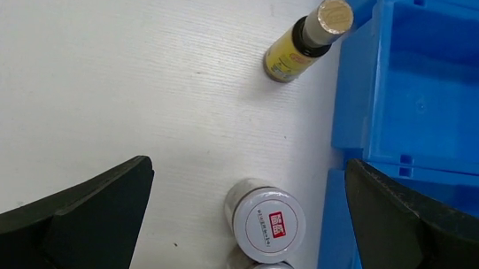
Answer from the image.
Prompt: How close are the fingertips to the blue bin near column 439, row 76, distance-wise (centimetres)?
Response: 37.1 centimetres

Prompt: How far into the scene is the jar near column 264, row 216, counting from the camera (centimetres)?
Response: 28.6 centimetres

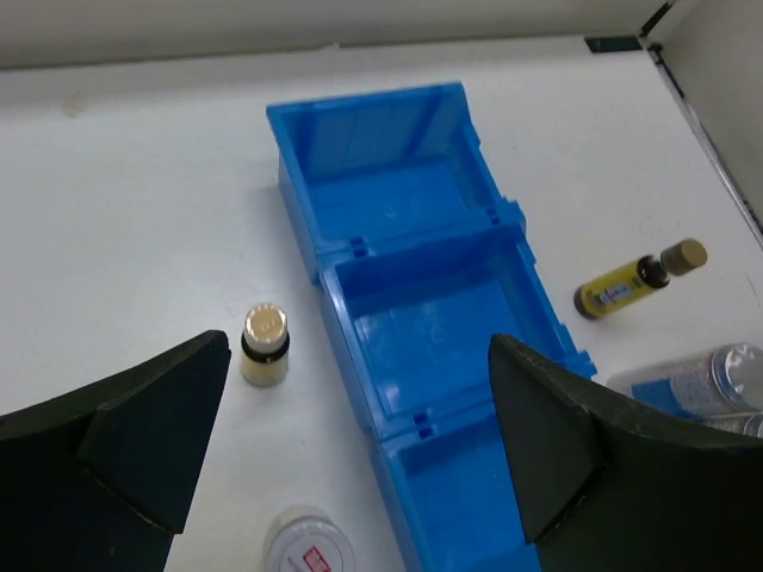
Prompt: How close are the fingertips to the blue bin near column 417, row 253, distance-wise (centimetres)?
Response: 28.1 centimetres

